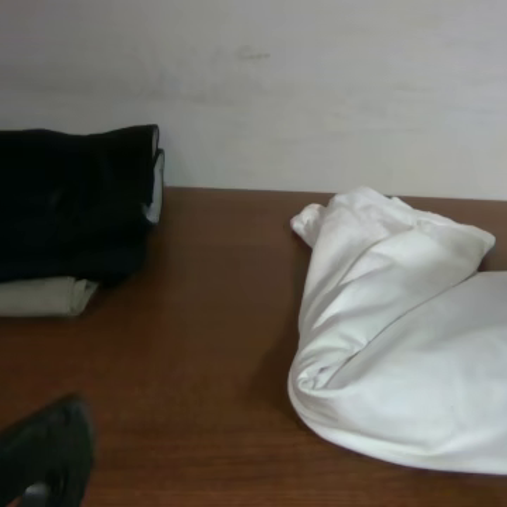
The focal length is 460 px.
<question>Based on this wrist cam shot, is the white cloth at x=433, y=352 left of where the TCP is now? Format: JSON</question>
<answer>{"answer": false}</answer>
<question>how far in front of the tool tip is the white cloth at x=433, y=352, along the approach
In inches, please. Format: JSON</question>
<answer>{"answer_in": 7.0}</answer>
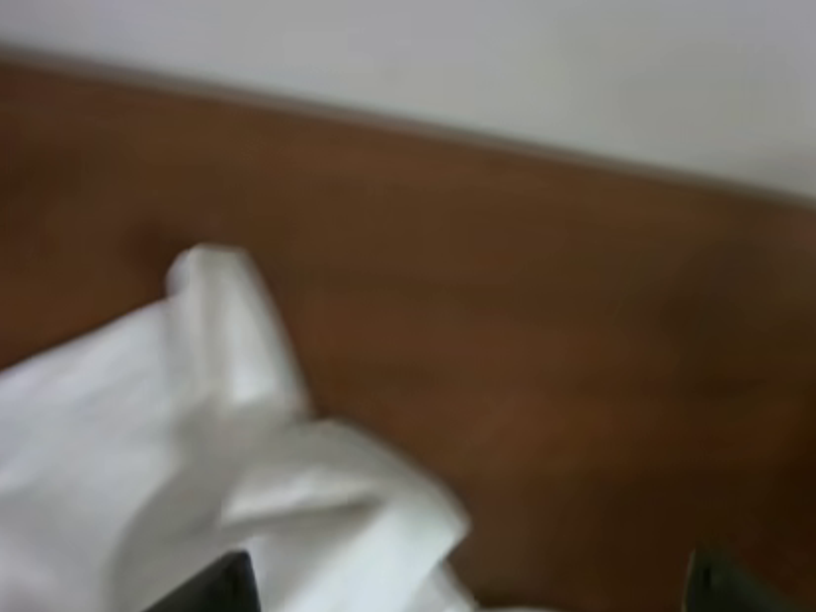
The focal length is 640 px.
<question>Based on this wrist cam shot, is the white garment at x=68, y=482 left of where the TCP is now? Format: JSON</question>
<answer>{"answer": true}</answer>
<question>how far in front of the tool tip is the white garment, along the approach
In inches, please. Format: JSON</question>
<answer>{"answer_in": 3.5}</answer>
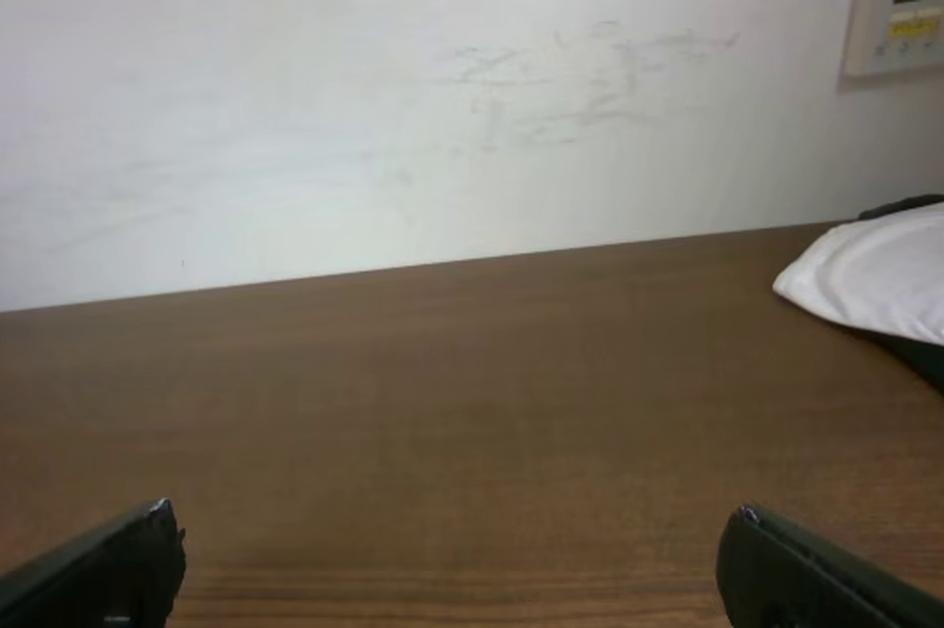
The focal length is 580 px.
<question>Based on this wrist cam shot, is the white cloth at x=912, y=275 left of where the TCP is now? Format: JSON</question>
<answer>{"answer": false}</answer>
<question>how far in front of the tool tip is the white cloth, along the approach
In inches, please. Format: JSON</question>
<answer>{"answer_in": 12.1}</answer>
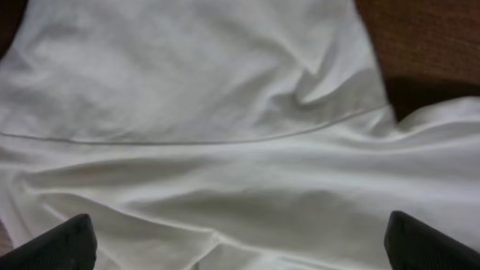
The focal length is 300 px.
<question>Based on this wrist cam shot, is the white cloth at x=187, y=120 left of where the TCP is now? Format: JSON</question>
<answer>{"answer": true}</answer>
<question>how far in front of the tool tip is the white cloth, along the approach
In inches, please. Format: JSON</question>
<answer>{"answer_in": 3.6}</answer>
